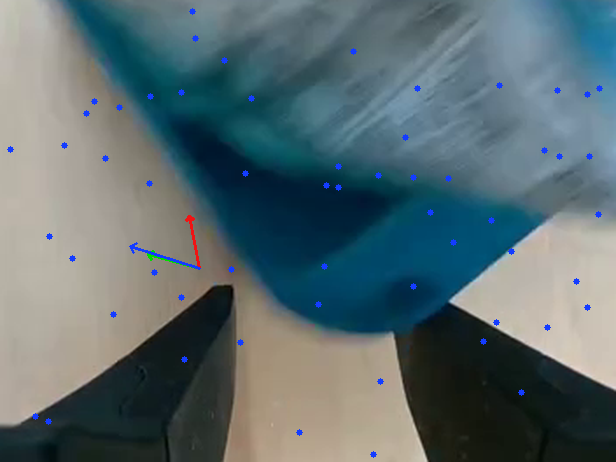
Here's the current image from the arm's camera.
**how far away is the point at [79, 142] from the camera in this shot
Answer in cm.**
around 14.1 cm

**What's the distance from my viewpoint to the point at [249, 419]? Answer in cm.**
around 14.1 cm

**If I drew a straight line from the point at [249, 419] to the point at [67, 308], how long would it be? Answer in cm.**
around 5.2 cm

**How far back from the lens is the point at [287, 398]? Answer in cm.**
around 14.3 cm

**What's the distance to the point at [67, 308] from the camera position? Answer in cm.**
around 13.6 cm

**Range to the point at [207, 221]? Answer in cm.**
around 14.5 cm

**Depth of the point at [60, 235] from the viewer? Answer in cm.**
around 13.8 cm

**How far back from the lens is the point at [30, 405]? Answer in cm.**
around 13.1 cm

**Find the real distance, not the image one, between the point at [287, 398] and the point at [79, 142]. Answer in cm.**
around 8.4 cm

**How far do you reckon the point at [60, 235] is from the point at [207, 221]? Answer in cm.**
around 3.7 cm

